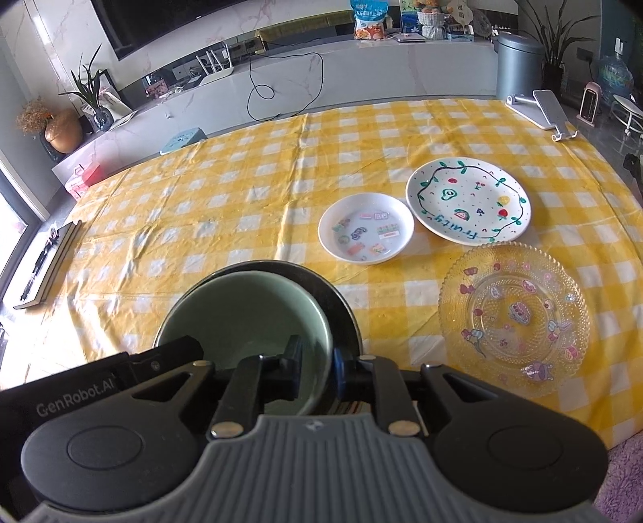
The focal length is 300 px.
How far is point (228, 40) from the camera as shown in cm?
128.8

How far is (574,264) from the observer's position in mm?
227

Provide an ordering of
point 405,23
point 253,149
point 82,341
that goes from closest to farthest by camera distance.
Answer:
point 82,341 < point 253,149 < point 405,23

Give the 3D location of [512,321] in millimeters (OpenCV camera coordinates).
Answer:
(166, 43, 214)

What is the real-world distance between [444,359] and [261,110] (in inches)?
61.80

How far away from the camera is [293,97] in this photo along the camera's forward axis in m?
1.38

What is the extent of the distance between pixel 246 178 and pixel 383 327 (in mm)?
303

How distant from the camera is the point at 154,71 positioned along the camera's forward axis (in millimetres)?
1389

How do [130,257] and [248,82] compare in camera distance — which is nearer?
[130,257]

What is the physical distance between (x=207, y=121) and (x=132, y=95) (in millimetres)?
757

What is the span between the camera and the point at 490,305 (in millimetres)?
229

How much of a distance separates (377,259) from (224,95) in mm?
1507

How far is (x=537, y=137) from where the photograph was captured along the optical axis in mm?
355

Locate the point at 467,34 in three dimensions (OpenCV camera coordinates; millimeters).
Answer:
(791, -1240, 1062)

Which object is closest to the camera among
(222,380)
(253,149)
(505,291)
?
(222,380)

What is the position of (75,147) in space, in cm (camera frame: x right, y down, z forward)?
(-181.2, -93.1, 157.6)

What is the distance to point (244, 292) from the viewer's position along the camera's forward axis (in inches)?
6.21

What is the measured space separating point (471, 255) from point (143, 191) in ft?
1.83

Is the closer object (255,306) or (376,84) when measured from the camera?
(255,306)

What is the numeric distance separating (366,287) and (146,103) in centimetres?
202.8

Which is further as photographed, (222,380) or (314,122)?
(314,122)

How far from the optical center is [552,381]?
0.17 metres

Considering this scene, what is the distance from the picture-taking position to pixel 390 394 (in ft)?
0.23
